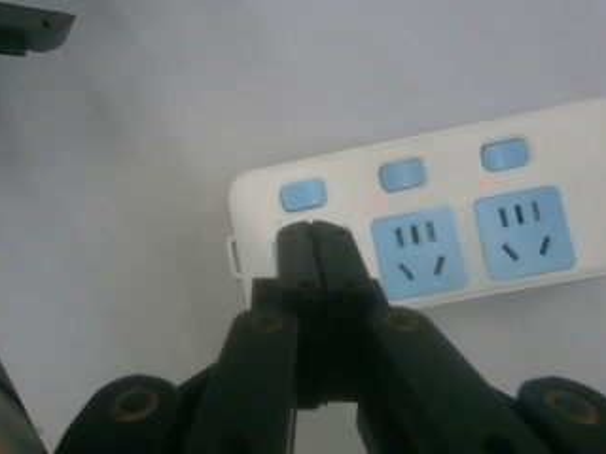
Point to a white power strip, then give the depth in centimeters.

(x=593, y=133), 17 centimeters

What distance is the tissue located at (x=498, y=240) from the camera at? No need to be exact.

no tissue in this image

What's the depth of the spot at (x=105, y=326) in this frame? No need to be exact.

about 20 centimeters

